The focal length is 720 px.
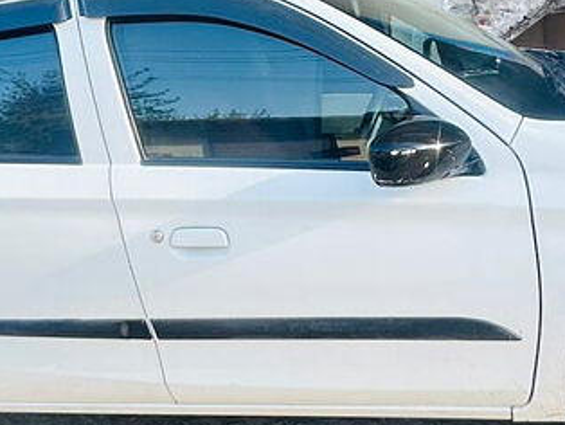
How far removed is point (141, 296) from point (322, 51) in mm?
902

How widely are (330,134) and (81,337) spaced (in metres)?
1.01

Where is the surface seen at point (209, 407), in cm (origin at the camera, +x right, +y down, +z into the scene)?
(-23, 61, 231)

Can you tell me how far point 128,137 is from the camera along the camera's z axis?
2162 millimetres

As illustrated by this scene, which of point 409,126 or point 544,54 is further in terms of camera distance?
point 544,54

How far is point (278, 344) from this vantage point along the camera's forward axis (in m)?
2.15

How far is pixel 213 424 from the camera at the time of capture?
9.44ft

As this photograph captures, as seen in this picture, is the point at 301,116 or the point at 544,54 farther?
the point at 544,54

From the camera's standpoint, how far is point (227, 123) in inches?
83.7

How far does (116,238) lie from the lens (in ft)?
7.08

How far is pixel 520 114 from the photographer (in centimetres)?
197

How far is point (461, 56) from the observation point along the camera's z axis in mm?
2286

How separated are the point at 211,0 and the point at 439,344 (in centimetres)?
119

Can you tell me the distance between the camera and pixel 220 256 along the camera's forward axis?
6.88 feet

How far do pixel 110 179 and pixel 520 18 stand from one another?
3240mm

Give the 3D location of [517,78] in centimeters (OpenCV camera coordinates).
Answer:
(72, -41, 219)

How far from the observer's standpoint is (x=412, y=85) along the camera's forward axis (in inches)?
77.6

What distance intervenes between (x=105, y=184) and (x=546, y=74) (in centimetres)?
146

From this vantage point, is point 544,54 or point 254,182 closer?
point 254,182

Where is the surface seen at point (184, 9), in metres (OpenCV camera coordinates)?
(-0.29, -0.60, 2.13)

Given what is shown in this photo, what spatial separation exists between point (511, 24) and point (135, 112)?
3.06 metres
